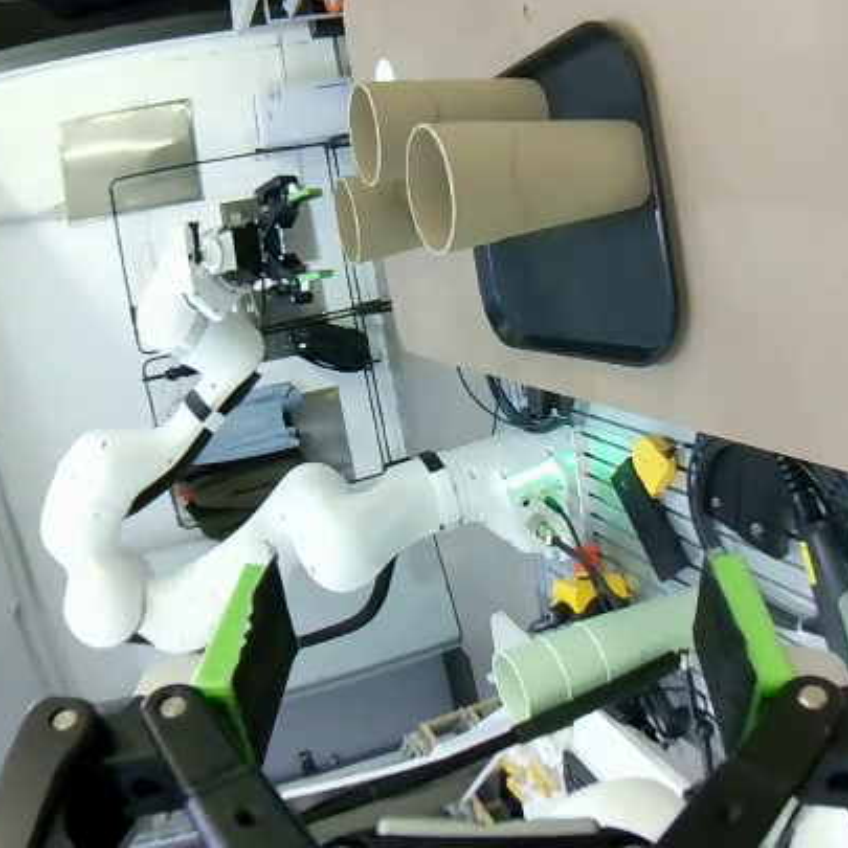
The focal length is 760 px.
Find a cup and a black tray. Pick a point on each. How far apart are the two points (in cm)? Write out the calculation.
Cup: at (488, 183), depth ≈ 45.6 cm
Black tray: at (587, 292), depth ≈ 64.4 cm
Gap in the image plane ≈ 10.0 cm
Depth gap = 64.4 - 45.6 = 18.8 cm
Straight-line distance = √(gap in the image plane² + depth gap²) = √(10.0² + 18.8²) = 21.3 cm
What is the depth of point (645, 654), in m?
0.75
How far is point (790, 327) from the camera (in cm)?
42.9
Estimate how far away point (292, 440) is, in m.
4.10
